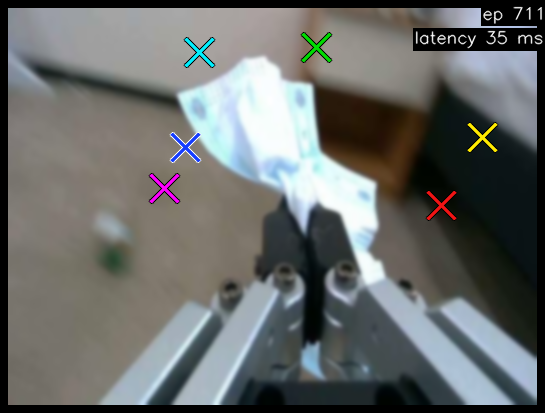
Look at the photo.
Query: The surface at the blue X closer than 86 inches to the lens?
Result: Yes
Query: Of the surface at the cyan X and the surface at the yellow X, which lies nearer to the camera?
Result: The surface at the yellow X
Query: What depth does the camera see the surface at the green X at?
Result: Around 29.9 inches
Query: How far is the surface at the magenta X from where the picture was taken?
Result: Around 30.3 inches
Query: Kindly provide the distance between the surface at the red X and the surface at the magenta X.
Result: Around 37.7 inches
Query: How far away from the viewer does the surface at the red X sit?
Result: Around 38.8 inches
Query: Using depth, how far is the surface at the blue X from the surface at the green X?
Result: Around 19.7 inches
